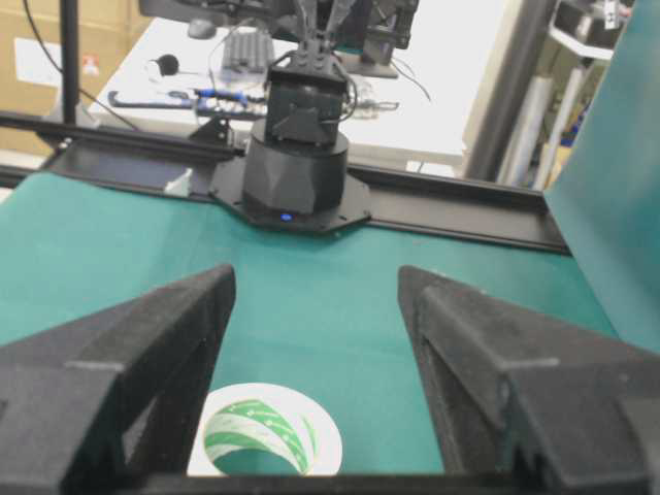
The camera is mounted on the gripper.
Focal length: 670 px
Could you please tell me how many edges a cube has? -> Twelve edges
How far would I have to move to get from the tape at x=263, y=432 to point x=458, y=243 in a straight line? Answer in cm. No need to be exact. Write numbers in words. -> Forty-three centimetres
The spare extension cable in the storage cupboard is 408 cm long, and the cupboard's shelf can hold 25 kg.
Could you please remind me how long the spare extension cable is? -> The spare extension cable is 408 cm long.
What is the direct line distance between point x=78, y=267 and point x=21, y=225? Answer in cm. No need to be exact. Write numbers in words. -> Eleven centimetres
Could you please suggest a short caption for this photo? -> Robot gripper over a teal work surface
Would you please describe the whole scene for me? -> Two dark gripper fingers reach in over a teal-covered surface, with a white ring-shaped roll lying between them. Behind it, a black robotic base is mounted near a dark metal rail. Further back there is a white desk with a keyboard, a mouse and cables, and a cardboard box stands to the left.
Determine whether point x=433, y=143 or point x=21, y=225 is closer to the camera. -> Point x=21, y=225
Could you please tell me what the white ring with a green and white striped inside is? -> A roll of tape
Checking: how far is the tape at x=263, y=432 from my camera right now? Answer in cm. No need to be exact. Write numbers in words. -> Fifty centimetres
